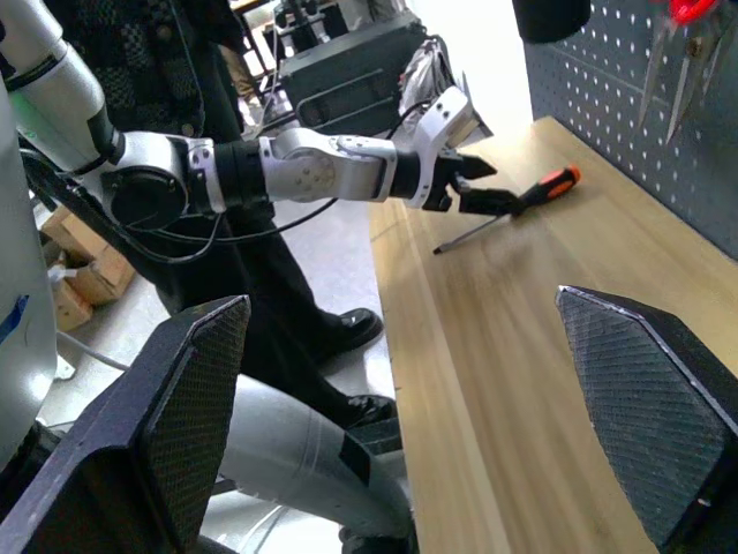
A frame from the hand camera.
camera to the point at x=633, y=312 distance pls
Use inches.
3.0in
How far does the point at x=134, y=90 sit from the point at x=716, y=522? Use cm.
72.1cm
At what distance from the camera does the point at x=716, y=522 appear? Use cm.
6.4cm
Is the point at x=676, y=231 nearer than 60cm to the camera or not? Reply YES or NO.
YES
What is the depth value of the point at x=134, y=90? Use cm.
61.8cm
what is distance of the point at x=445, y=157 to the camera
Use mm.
443mm
